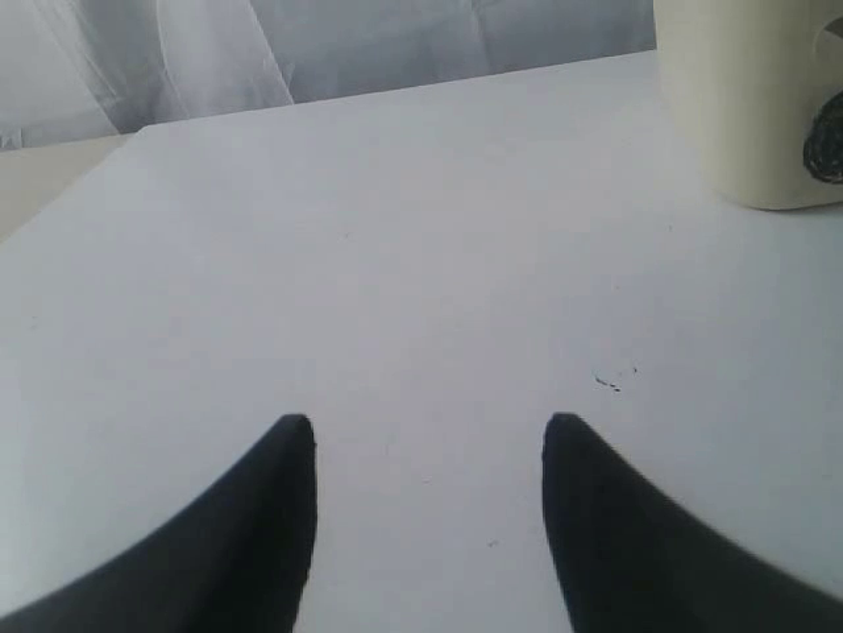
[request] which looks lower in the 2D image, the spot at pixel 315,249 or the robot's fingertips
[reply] the robot's fingertips
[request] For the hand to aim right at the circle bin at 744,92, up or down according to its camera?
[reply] up
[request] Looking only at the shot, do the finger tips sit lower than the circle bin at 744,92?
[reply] yes
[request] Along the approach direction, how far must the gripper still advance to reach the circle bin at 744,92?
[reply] around 26.5 cm
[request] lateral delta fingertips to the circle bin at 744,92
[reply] right by 17.3 cm
